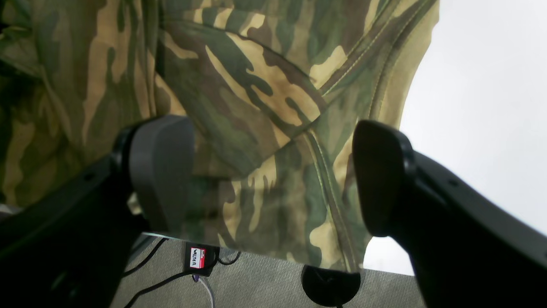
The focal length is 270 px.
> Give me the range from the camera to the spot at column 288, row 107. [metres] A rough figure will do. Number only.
0.17
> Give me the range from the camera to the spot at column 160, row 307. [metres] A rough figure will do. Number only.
0.96
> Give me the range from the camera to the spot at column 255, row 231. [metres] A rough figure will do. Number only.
0.18
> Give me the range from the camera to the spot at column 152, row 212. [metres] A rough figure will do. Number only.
0.08
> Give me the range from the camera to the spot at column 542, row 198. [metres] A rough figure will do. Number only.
0.20
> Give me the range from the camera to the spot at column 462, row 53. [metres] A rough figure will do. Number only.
0.19
